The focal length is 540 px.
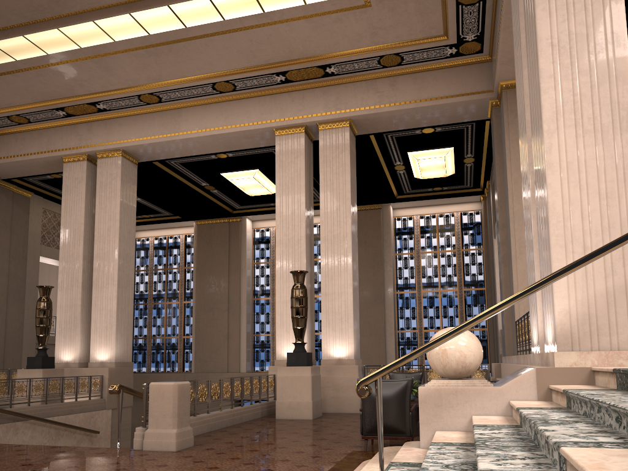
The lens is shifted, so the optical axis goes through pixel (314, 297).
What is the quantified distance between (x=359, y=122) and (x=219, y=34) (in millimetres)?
3514

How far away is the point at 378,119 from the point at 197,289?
1045 centimetres

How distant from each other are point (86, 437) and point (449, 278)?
12075 millimetres

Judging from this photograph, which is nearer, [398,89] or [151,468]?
[151,468]

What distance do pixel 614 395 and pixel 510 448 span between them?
0.74 m

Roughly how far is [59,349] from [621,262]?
12.6 m

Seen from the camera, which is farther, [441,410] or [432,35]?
[432,35]

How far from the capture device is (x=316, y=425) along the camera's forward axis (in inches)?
347

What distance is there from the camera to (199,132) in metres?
12.7

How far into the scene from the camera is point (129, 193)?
1371cm

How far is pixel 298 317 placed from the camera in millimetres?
10278

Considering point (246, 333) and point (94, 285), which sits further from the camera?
point (246, 333)

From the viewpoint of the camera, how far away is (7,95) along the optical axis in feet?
41.5

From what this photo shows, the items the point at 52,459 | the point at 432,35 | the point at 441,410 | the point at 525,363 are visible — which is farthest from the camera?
the point at 432,35

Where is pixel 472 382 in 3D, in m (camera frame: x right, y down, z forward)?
(1.35, 0.72, 4.60)

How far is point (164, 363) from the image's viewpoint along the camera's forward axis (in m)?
20.7

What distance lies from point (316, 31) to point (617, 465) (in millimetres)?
10353

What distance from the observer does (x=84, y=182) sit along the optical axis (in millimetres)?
13674

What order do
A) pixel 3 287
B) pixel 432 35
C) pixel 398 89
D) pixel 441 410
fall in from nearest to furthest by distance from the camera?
pixel 441 410 < pixel 432 35 < pixel 398 89 < pixel 3 287

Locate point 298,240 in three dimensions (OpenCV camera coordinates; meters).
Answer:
(-0.35, -1.26, 11.96)

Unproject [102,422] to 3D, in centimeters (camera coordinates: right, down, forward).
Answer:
(-481, 283, 1227)

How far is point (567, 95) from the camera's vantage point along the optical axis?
4.57 m

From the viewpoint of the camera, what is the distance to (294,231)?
12.0 m
